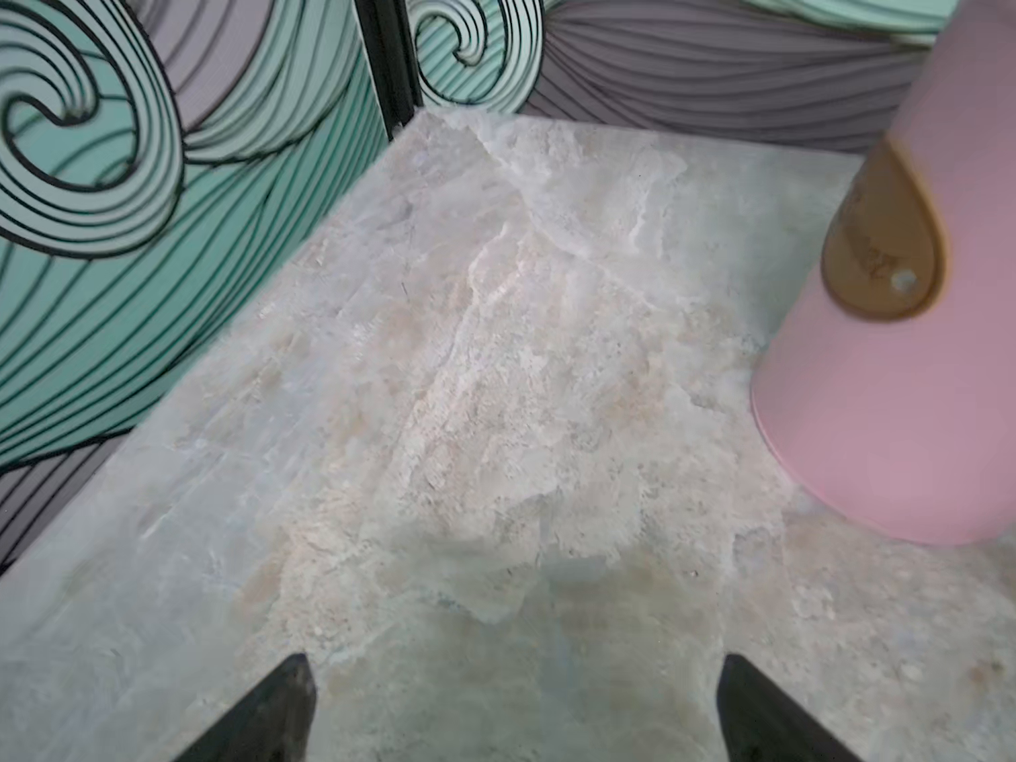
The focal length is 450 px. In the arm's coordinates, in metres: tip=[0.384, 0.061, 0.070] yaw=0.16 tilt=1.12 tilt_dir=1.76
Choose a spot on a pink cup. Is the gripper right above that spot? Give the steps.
Pink cup: pixel (996, 280)
Where the gripper would land: (528, 706)
Gap right in the image ≈ 0.113 m
Gap up in the image ≈ 0.068 m
Image right, in the arm's axes = (cos(yaw), sin(yaw)) = (cos(0.16), sin(0.16)) = (0.987, 0.159)
Image up, in the arm's axes = (-sin(yaw), cos(yaw)) = (-0.159, 0.987)
Move = gap right × image right + gap up × image up = 0.113 × (0.987, 0.159) + 0.068 × (-0.159, 0.987) = (0.101, 0.085) m
New position = tip + move = (0.384, 0.061) + (0.101, 0.085) = (0.485, 0.146) m
Length of the move = √(0.101² + 0.085²) = 0.132 m
Lined up (within 0.02 m)? 0.132 ≥ 0.02, so no
